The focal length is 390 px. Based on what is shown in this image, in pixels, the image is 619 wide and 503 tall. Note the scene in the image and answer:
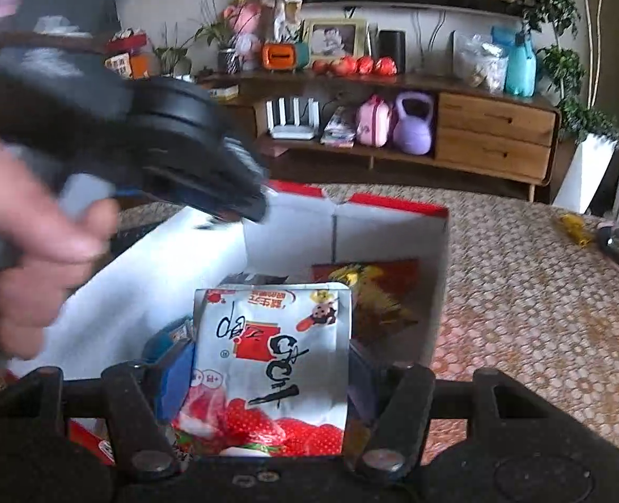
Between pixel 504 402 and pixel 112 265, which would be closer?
pixel 504 402

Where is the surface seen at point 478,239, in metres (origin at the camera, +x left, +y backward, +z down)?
(-0.207, -0.450, -0.014)

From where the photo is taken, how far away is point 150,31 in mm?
1954

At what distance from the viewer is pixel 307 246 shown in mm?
365

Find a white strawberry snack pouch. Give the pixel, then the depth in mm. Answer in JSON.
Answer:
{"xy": [278, 360], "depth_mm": 118}

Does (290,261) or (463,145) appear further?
(463,145)

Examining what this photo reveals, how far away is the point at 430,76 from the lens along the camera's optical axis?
155.2 cm

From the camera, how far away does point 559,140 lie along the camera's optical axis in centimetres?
125.5

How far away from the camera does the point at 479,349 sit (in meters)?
0.31

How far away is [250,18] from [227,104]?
1.529ft

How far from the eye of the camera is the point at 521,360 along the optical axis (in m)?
0.29

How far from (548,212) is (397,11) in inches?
56.10

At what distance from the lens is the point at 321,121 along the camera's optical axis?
1.75 meters

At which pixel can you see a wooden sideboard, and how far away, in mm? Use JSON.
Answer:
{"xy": [489, 133], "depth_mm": 1353}

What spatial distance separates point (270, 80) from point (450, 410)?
68.48 inches

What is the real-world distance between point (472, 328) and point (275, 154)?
173.3cm

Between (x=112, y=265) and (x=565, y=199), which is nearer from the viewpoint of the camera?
(x=112, y=265)

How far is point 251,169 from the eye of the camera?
0.497 feet

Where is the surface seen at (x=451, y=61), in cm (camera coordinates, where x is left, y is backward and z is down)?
(-65.2, -154.5, -84.6)
